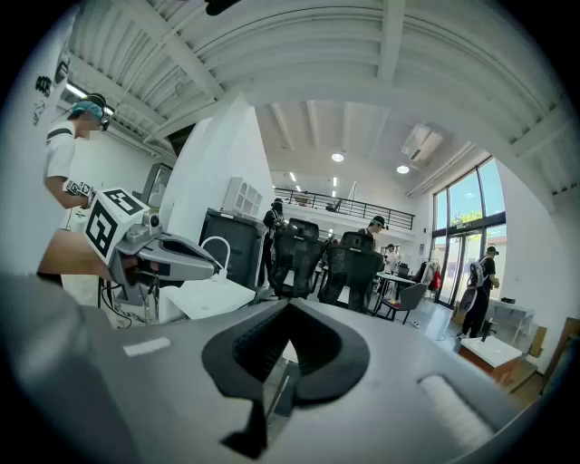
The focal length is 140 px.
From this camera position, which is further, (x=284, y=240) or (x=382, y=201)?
(x=382, y=201)

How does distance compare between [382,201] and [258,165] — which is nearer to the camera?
[258,165]

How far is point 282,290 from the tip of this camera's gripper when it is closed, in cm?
131.1

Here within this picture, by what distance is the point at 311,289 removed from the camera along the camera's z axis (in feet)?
4.528

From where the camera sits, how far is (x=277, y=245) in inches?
52.20

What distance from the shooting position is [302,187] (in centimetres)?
623.1

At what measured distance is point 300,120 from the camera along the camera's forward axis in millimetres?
4246

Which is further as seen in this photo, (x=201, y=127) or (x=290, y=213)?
(x=290, y=213)

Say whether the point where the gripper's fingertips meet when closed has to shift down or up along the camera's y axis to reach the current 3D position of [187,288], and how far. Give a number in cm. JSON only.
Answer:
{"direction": "down", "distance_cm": 27.9}

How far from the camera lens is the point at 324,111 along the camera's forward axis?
3.682 m

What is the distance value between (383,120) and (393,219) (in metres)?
3.832

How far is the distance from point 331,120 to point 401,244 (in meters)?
5.951

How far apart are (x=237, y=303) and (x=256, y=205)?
267.1 centimetres

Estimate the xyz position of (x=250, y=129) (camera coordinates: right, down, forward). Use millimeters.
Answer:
(-842, -2182, 2412)

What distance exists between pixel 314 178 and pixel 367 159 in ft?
8.214

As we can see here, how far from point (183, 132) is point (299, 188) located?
5.155 meters

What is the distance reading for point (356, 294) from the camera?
1.142 metres

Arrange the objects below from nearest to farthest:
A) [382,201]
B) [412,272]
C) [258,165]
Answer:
[258,165] → [412,272] → [382,201]

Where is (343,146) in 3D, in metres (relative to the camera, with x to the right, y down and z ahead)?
(2.156, -3.486, 4.771)

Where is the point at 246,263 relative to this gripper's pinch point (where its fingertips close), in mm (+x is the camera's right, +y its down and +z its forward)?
(-391, 229, 1092)

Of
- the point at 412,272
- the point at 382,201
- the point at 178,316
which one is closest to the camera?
the point at 178,316

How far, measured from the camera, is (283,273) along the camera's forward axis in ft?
4.416

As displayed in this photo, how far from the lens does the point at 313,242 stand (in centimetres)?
122.5

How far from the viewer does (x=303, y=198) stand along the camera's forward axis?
6.039 m

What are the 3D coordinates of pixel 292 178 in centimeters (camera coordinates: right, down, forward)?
(8.2, -252.6, 617.2)

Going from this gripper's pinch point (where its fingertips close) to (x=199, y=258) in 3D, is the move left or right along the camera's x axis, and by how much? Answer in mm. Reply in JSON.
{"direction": "left", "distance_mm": 123}

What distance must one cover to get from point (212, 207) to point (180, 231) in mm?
1376
